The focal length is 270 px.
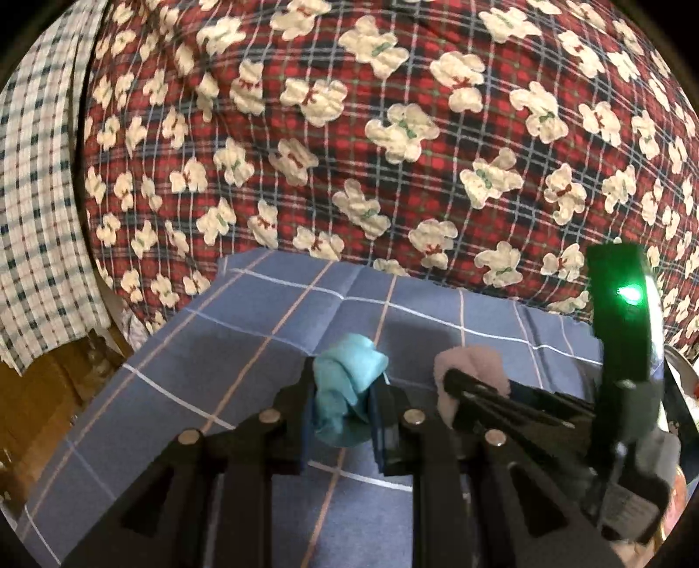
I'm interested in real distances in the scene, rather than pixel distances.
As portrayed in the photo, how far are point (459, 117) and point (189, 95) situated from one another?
0.385 metres

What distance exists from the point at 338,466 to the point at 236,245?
374 mm

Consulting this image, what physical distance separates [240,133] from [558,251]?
453mm

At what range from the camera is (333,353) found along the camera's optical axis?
10.4cm

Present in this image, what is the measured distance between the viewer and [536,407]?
0.135 meters

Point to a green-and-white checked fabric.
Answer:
[39, 218]

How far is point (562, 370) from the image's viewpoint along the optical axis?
0.728ft

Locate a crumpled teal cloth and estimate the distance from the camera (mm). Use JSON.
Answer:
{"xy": [347, 389], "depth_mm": 96}

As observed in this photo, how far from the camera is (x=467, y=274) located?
32.4 centimetres

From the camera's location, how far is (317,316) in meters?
0.264

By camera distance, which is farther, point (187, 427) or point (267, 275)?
point (267, 275)

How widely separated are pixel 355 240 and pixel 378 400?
0.947 ft

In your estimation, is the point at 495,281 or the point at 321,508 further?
the point at 495,281

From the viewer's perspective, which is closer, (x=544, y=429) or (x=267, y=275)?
(x=544, y=429)

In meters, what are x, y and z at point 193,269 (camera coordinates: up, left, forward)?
(0.055, 0.276, 0.441)

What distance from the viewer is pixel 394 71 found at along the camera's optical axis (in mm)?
198

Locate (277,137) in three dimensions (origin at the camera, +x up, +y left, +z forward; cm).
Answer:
(19.7, 7.8, 27.6)

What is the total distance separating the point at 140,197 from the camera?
1.227ft

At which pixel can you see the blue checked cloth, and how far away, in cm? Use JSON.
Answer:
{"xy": [244, 350], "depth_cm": 21.3}

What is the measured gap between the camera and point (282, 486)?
127mm
